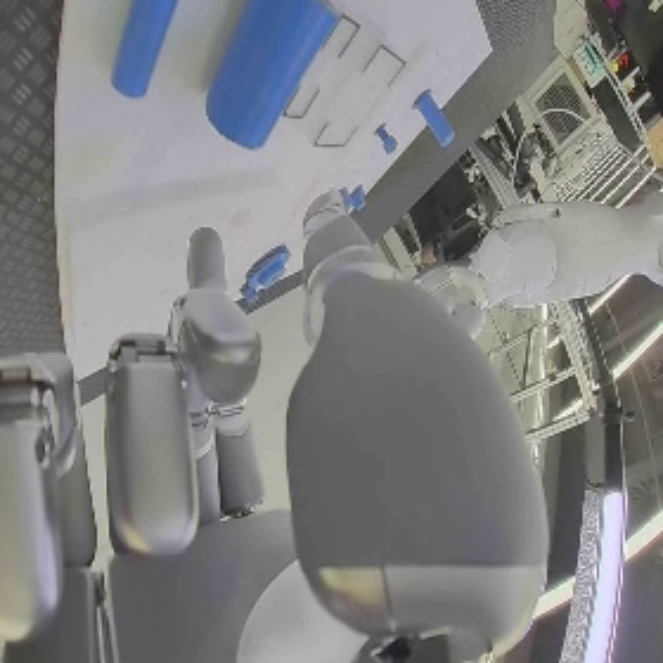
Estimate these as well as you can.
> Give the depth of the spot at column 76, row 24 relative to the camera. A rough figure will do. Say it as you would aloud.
six centimetres
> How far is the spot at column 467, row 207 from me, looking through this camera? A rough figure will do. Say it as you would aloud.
one hundred eighty-two centimetres
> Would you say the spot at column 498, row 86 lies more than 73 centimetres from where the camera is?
no
